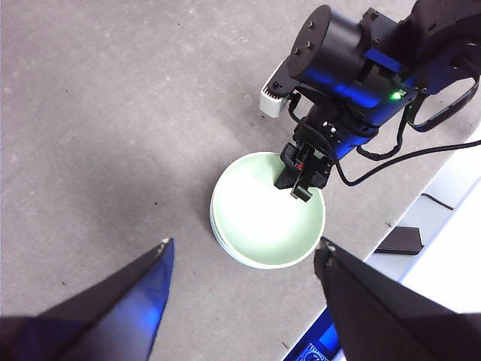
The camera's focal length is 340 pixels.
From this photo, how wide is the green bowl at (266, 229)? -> 5.7 inches
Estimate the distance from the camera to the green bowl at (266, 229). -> 17.7 inches
